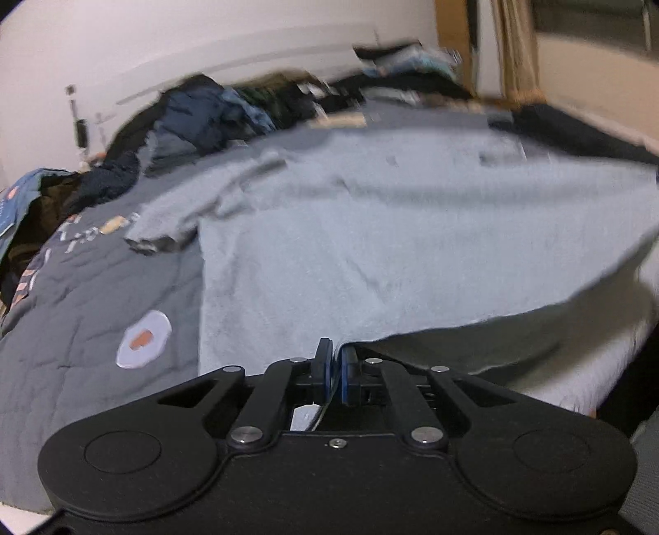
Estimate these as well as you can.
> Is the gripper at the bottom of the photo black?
Yes, the gripper is black.
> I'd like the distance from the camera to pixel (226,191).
Around 16.7 inches
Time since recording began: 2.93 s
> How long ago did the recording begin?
2.93 s
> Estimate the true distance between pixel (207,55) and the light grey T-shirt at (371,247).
Around 70.7 inches
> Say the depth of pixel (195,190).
Around 16.7 inches
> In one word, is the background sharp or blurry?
Blurry
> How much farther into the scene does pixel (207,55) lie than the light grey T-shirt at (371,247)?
Around 40.7 inches
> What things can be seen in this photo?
A black gripper, a light grey shirt, a bed with a grey patterned cover, piles of clothes and a curtain are in view.
